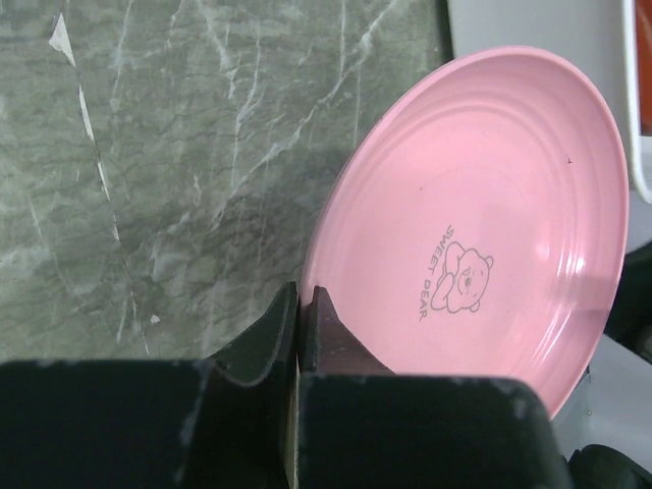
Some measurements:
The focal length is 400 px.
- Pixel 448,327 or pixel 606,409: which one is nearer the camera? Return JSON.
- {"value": "pixel 448,327"}
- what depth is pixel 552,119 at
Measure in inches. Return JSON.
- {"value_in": 7.2}
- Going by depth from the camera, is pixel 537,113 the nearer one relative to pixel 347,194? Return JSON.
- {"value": false}
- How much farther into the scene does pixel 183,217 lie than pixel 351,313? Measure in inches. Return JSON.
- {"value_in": 3.5}
